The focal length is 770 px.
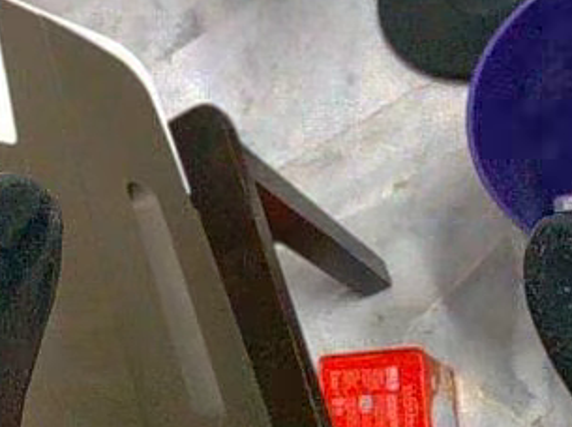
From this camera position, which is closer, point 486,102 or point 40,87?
point 40,87

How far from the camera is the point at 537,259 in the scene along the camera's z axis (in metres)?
0.104

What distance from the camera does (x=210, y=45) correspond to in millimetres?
1104

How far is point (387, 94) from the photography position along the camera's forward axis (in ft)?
3.168

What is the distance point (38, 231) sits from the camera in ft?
0.306

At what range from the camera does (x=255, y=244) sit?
0.506m

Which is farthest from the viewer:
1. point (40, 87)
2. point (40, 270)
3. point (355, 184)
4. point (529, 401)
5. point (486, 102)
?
point (355, 184)

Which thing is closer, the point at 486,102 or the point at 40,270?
the point at 40,270

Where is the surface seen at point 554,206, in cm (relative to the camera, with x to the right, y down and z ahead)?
(26.8, -0.7, 77.5)

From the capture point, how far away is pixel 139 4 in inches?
46.89

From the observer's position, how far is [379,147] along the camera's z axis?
94.8cm

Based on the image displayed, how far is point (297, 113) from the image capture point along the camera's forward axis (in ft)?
3.309

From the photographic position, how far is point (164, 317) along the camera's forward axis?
345 millimetres

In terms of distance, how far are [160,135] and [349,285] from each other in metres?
0.452

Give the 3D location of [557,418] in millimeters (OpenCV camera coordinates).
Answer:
(270, 204, 776)

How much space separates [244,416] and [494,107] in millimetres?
396

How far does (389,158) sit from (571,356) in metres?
0.852

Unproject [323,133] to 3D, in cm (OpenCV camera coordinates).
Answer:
(4.8, -10.3, 98.5)

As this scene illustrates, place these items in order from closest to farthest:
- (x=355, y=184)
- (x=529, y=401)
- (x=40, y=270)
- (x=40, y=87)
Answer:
(x=40, y=270)
(x=40, y=87)
(x=529, y=401)
(x=355, y=184)

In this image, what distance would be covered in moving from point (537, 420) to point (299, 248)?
0.299m

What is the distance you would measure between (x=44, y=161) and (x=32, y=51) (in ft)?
0.266

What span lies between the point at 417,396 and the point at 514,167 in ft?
0.765
